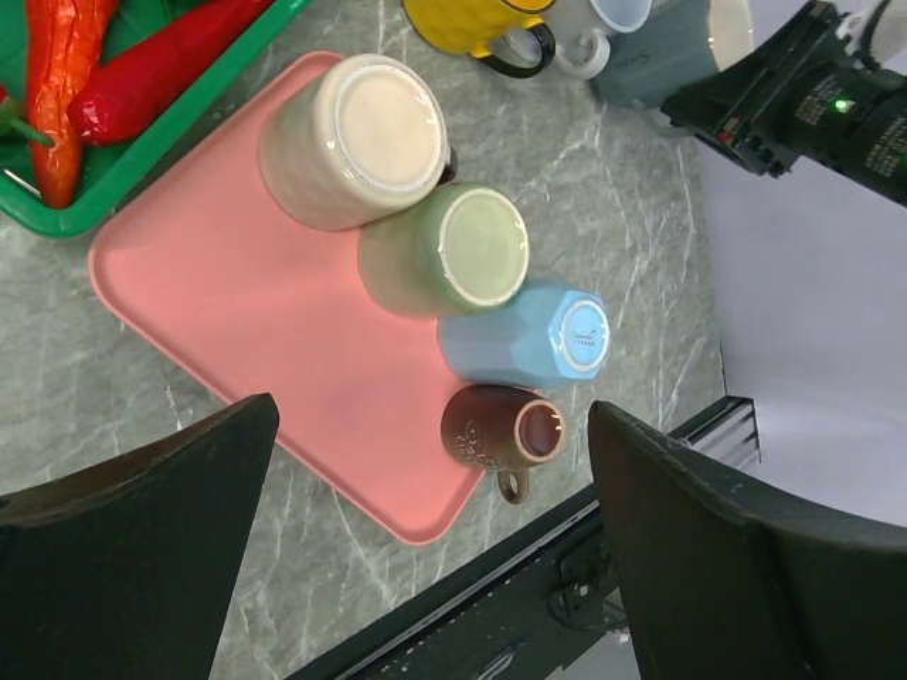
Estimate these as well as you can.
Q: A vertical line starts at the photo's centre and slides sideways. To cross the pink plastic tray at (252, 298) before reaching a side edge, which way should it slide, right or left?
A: Left.
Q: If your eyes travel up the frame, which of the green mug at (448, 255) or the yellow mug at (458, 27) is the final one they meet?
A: The yellow mug.
